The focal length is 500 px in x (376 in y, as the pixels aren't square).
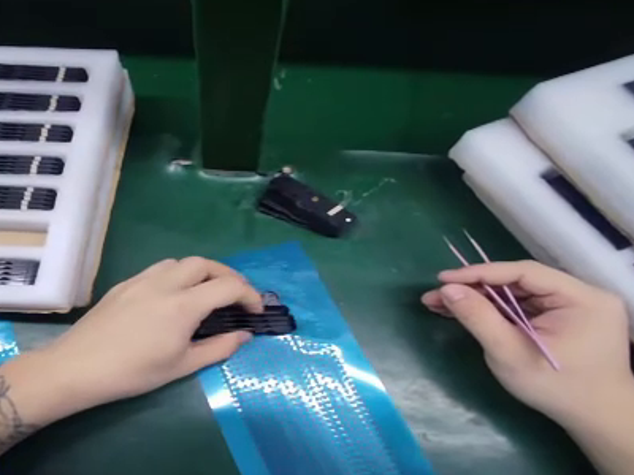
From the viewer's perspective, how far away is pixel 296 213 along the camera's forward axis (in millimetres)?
371

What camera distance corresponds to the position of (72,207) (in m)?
0.301

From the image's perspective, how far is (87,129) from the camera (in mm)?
333

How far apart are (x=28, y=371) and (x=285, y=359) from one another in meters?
0.163

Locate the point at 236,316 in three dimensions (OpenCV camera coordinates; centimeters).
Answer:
(-5.1, 6.6, 30.8)

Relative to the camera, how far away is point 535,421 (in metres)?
0.350

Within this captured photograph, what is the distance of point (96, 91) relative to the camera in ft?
1.143

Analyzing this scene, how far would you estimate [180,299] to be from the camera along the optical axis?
0.266m

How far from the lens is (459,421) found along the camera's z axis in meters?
0.326

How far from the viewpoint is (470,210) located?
42.3 cm

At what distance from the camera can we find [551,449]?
1.107 ft

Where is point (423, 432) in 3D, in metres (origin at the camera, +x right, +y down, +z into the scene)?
(0.065, 0.162, 0.316)

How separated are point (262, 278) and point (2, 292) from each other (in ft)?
0.570

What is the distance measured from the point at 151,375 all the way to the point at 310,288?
14.3 centimetres

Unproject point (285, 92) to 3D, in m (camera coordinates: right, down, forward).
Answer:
(-0.032, -0.160, 0.456)
